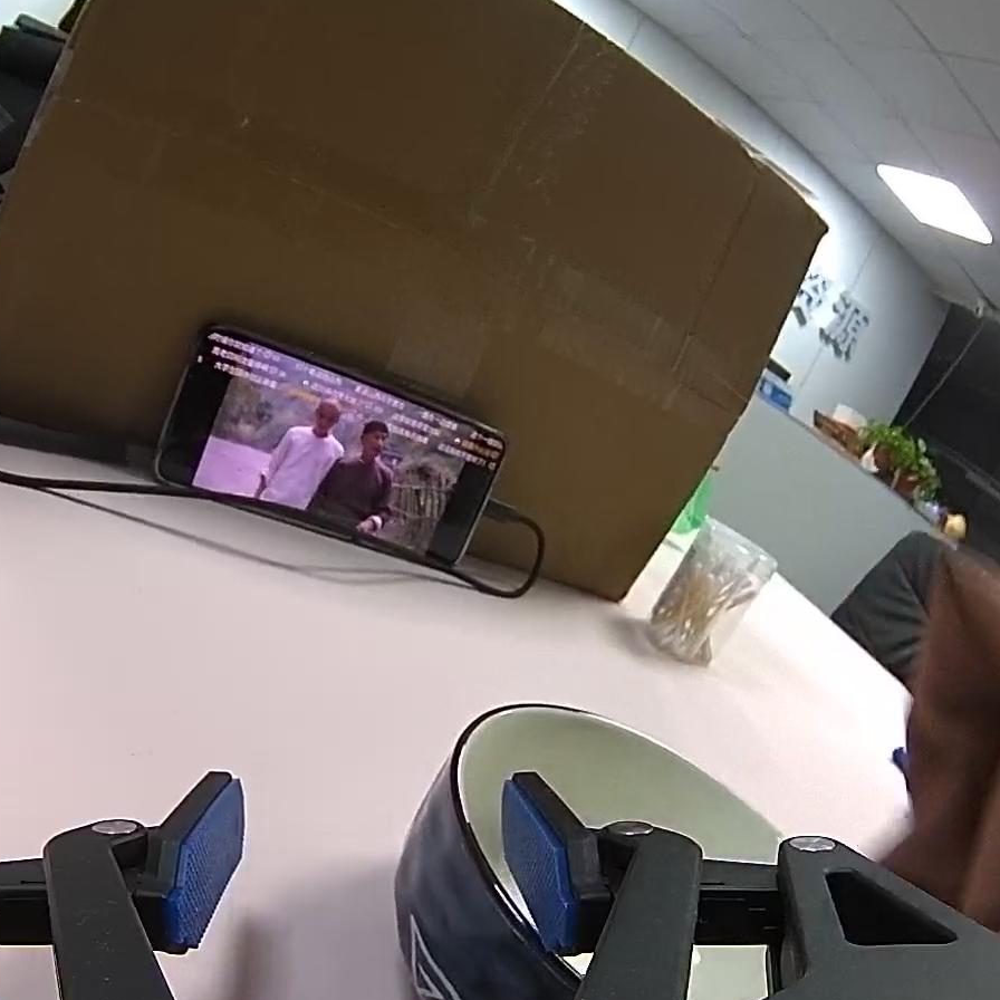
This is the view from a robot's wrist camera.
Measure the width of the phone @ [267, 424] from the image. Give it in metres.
Approximately 0.074 metres
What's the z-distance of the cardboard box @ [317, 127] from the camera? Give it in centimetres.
Approximately 31.8 centimetres
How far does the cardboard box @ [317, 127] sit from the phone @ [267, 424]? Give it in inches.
Approximately 5.3 inches
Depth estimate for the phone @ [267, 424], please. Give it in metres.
Approximately 0.368 metres
